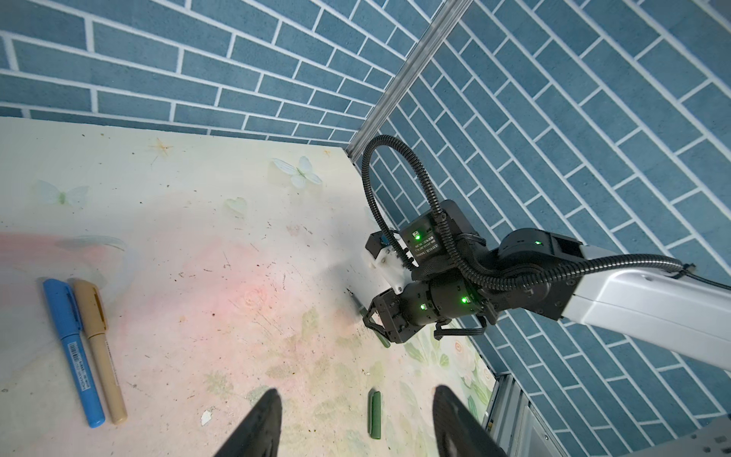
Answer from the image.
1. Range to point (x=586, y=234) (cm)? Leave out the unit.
51.0
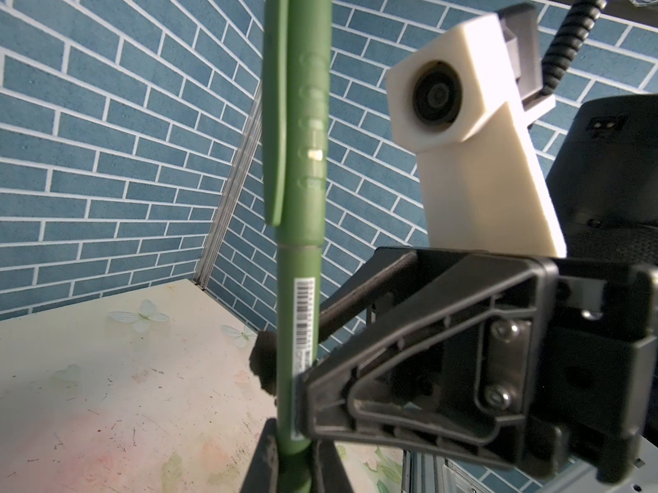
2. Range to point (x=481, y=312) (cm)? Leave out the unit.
8.6
